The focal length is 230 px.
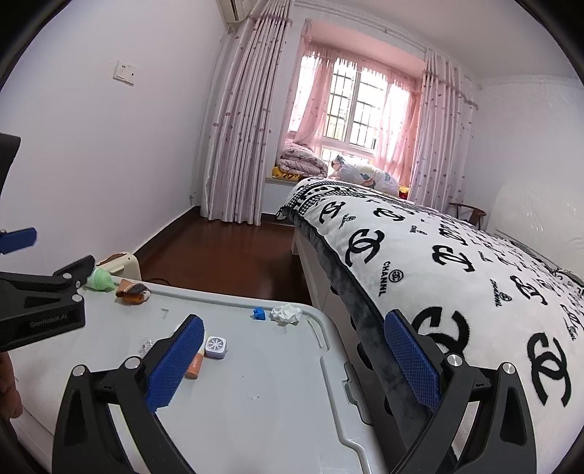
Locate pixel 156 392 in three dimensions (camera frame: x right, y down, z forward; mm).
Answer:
(-50, 50, 58)

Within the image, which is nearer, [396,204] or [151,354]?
[151,354]

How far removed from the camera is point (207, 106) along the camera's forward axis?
159.8 centimetres

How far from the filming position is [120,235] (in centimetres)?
87.1

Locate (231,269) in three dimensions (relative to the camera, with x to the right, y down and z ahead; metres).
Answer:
(-0.388, 0.103, 1.357)

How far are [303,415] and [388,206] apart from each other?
26.09 inches

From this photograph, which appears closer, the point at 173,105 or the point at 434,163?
the point at 173,105

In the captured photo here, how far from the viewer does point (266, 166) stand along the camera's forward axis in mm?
1925

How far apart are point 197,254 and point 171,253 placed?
0.191 metres

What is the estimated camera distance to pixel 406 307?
280 mm

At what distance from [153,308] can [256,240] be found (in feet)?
4.911

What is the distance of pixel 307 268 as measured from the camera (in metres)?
1.116

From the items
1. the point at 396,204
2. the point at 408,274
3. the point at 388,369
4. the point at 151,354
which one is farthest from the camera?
the point at 396,204

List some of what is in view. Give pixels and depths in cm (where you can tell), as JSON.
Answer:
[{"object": "black-and-white blanket", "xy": [456, 263], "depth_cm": 31.0}, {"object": "grey plastic lid", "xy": [263, 387], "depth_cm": 27.6}, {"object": "crumpled white tissue", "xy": [287, 314], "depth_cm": 40.5}, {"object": "small blue block", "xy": [258, 314], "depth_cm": 40.1}, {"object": "orange tube", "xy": [193, 366]}, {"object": "white square case", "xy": [216, 346], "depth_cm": 30.8}]

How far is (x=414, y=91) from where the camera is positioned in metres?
2.202

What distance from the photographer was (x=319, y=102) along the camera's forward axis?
2.247 metres

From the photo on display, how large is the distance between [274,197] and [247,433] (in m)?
2.049

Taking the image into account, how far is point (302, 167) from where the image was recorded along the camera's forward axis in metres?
2.040
